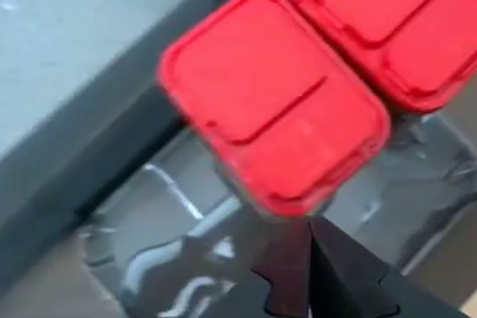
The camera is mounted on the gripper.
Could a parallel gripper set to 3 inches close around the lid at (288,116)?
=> yes
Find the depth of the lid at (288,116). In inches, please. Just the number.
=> 4.7
